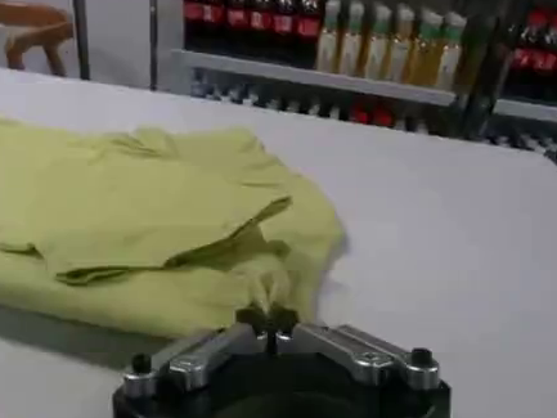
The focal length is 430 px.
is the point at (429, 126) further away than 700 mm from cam Yes.
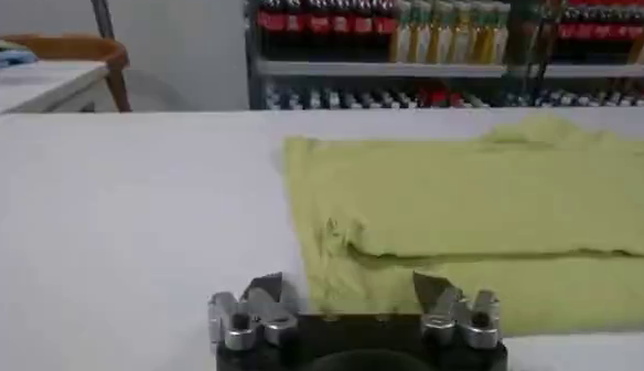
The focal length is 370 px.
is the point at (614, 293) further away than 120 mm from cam Yes.
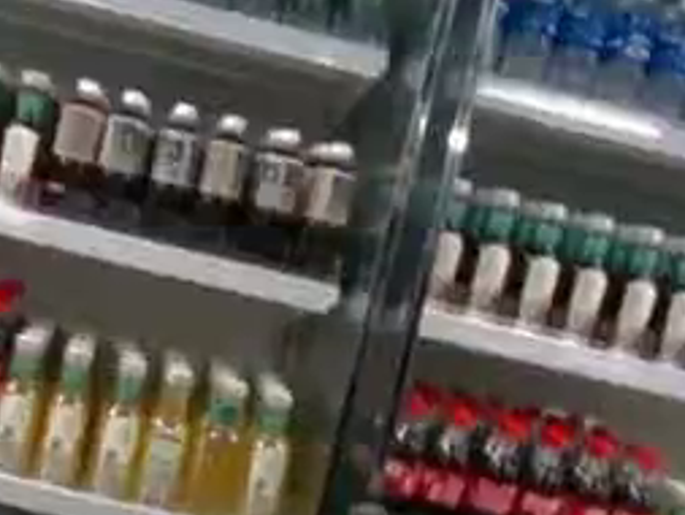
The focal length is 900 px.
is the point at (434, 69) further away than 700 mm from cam Yes.
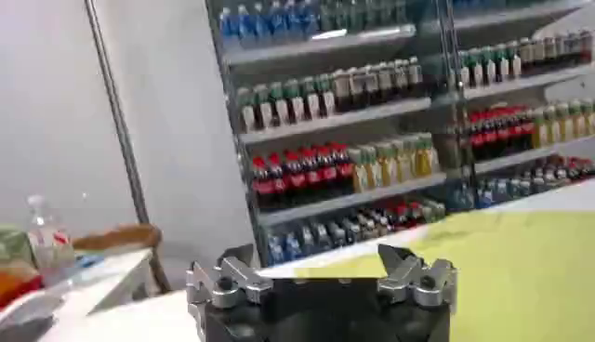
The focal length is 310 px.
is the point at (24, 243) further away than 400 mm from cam Yes.
